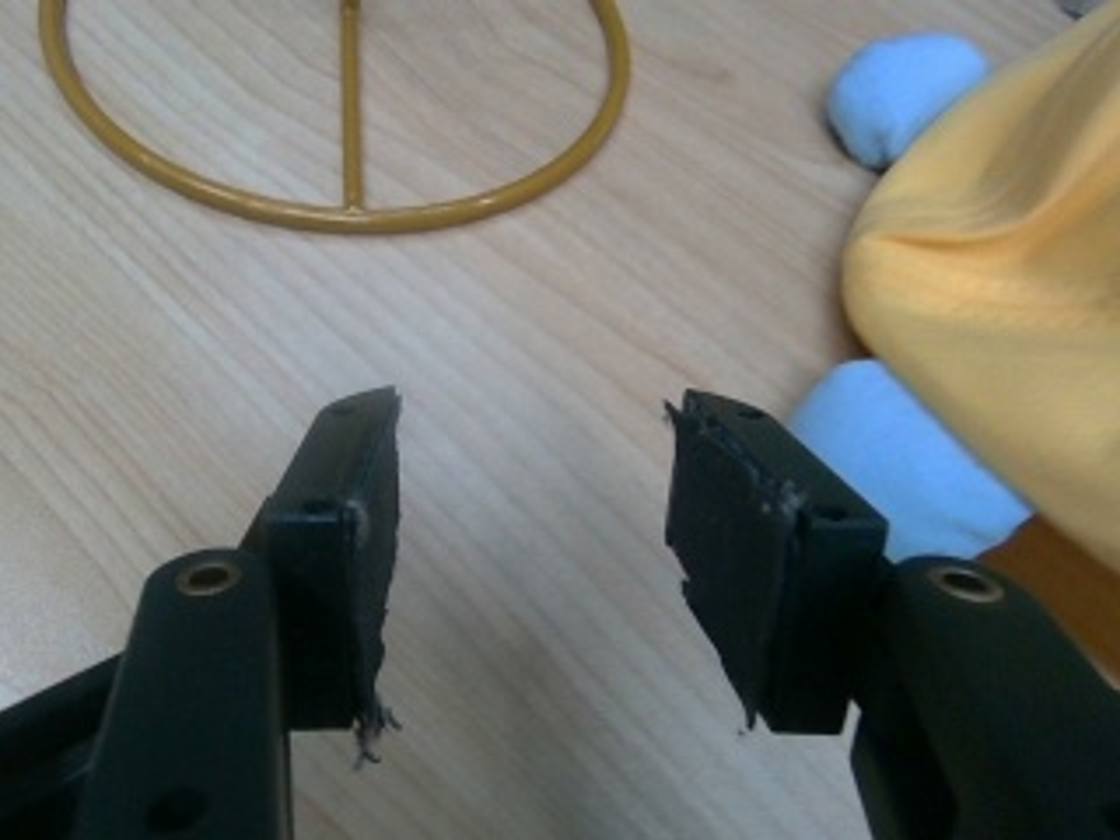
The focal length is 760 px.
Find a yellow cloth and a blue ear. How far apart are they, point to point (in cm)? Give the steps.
Yellow cloth: at (1027, 253), depth: about 16.5 cm
Blue ear: at (908, 78), depth: about 20.5 cm
Offset in the image plane: about 5.7 cm
Depth offset = 20.5 - 16.5 = 4.0 cm
Total distance = sqrt(offset in the image plane^2 + depth offset^2) = sqrt(5.7^2 + 4.0^2) = 7.0 cm
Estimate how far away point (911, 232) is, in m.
0.18
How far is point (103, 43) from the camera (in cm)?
19.7
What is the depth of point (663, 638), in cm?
14.3
